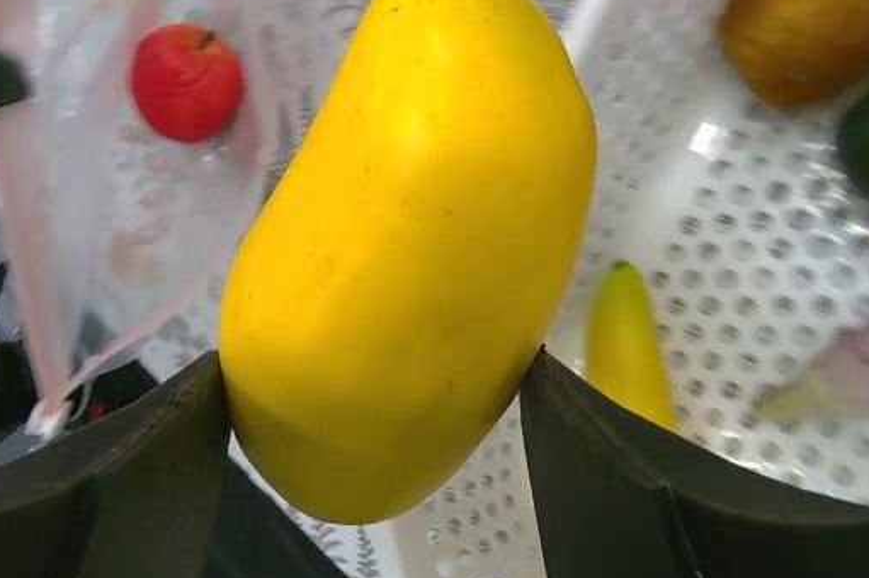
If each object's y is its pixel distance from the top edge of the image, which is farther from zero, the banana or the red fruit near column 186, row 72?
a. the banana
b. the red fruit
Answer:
a
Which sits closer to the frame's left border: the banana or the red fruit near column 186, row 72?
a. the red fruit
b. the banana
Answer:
a
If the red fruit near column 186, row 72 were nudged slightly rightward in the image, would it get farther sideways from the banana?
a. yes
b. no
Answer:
b
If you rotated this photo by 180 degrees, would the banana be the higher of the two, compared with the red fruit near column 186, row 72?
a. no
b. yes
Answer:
b
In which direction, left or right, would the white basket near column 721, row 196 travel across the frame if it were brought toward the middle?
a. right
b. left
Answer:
b
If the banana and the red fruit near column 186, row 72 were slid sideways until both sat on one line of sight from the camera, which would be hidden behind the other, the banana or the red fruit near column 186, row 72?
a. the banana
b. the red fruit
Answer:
b
